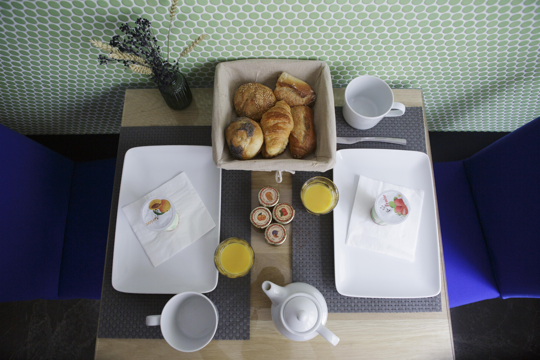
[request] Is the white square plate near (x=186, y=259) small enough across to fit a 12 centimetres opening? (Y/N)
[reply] N
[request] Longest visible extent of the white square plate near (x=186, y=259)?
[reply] Around 31 centimetres
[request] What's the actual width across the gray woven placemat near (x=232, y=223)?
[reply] Around 28 centimetres
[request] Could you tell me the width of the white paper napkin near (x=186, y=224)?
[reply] Around 16 centimetres
